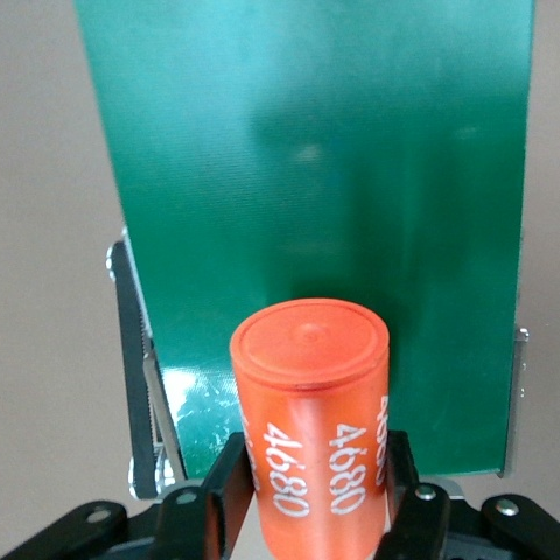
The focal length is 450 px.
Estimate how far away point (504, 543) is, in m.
0.099
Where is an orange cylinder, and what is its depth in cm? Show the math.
Location: (309, 356)
Edges: (244, 429), (386, 429)
Span in pixels = 386 - 244 = 142 px
Physical span: about 4.1 cm
Distance from the camera = focal length * physical span / span in pixels = 450 * 4.1 / 142 = 13.0 cm
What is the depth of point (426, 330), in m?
0.182
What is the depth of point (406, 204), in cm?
16.4
